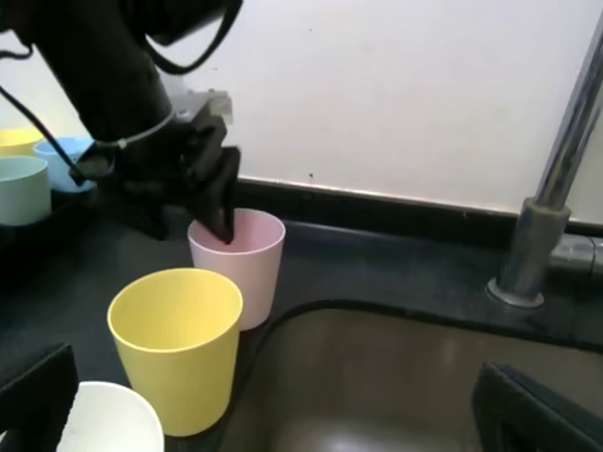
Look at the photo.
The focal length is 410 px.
Measured at the fingertips, my distance to the faucet seen at (562, 176) is 34 cm.
The side offset from the fingertips to the pink cup seen at (248, 256) works out to 2 cm left.
Counting only the direction the gripper points, the pink cup seen at (248, 256) is ahead of the jaw tips by 18 cm.
